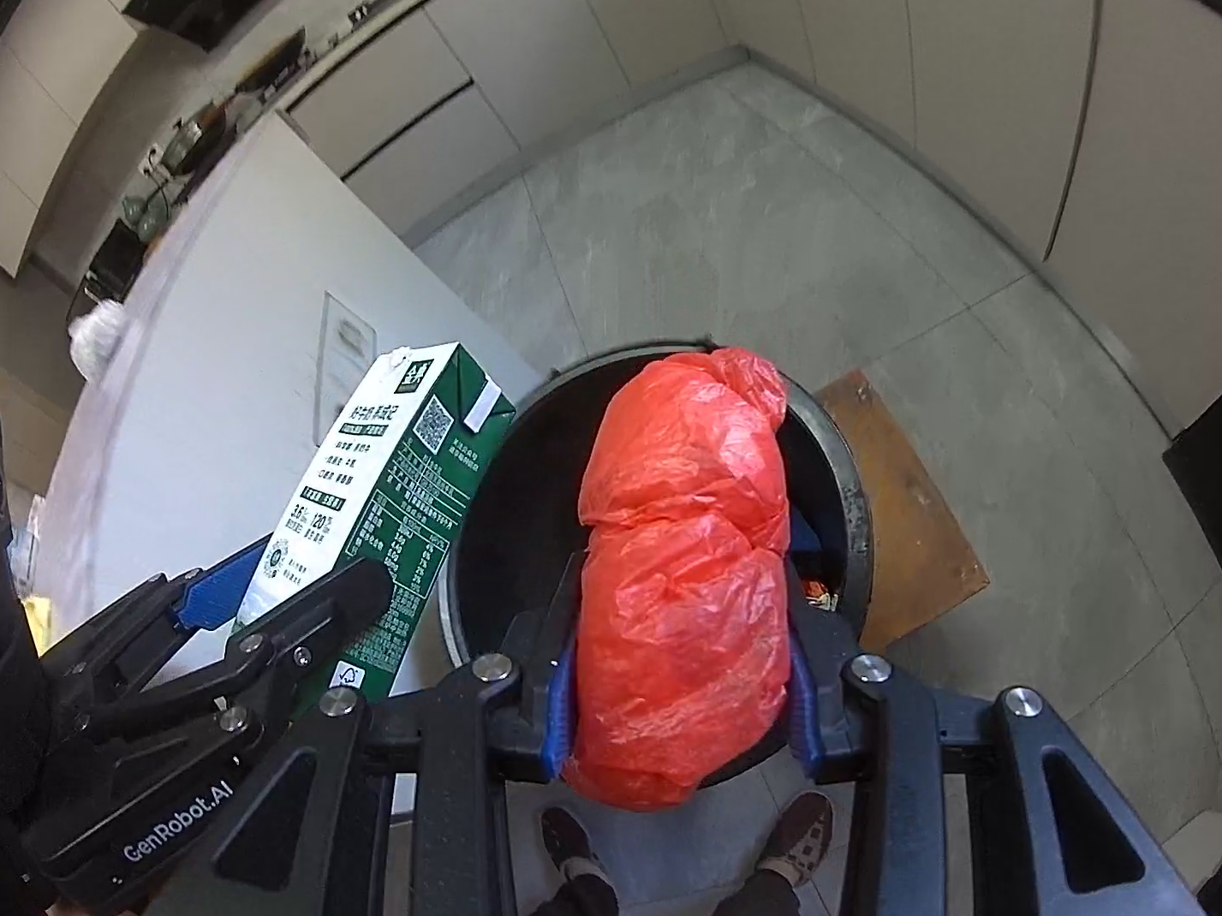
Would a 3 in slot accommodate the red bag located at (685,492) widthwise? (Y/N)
Y
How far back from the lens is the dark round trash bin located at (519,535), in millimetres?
334 mm
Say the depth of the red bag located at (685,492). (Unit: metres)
0.094 m
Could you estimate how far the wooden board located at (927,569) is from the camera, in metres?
0.431 m
